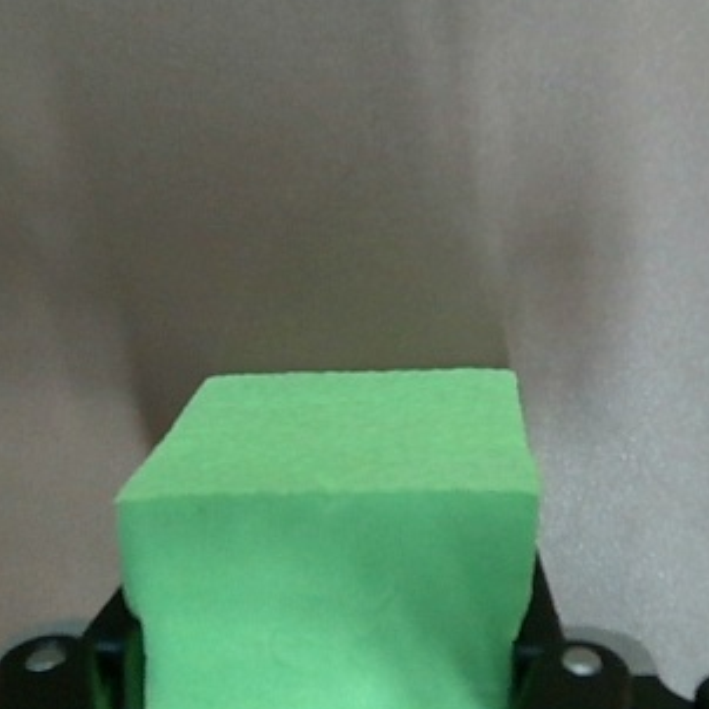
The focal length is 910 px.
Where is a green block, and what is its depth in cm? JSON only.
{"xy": [329, 527], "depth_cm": 11.7}
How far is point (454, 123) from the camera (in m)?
0.17
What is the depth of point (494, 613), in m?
0.12
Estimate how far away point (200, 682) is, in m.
0.12
